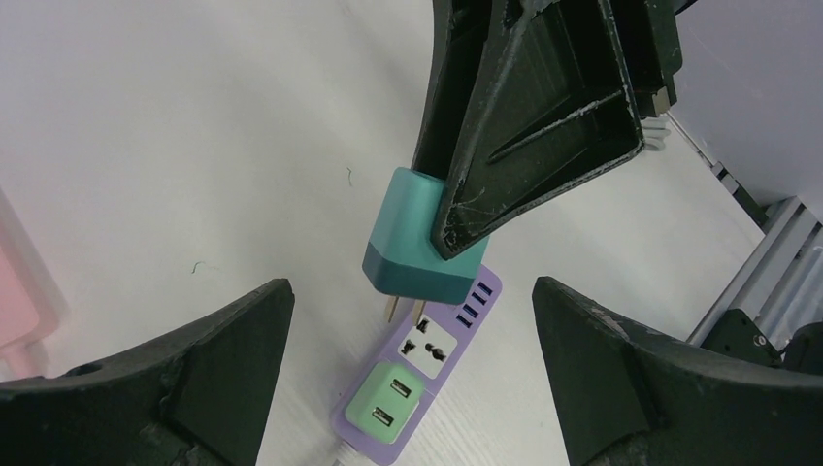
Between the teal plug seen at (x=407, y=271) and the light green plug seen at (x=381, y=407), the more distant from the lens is the light green plug.
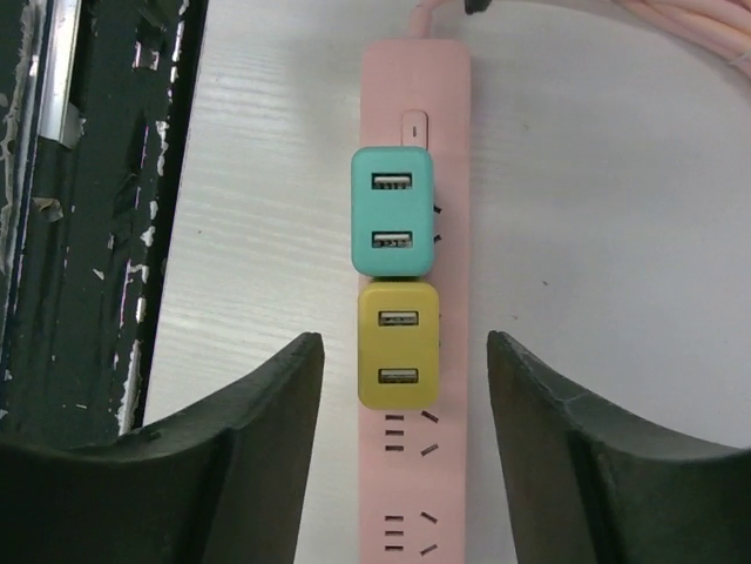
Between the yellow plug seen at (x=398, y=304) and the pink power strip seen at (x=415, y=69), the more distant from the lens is the pink power strip.
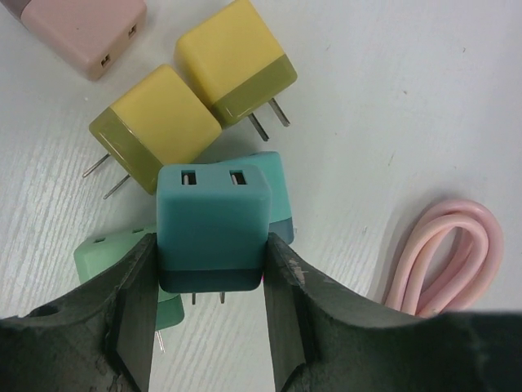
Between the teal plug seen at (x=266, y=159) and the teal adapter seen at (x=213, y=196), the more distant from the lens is the teal plug.
